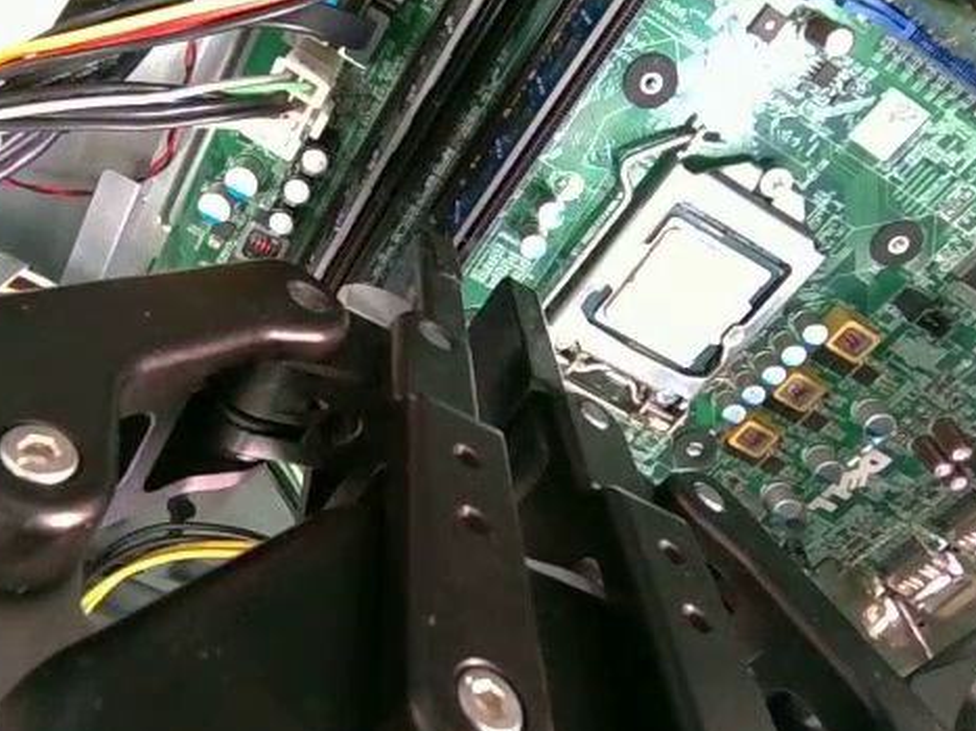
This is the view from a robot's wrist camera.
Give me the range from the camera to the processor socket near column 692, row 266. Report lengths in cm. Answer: Roughly 20.0 centimeters.
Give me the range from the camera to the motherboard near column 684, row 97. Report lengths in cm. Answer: Roughly 18.4 centimeters.
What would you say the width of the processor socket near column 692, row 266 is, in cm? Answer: Maybe 5.5 centimeters.
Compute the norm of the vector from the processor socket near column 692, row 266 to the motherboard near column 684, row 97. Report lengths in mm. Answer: roughly 40 millimeters
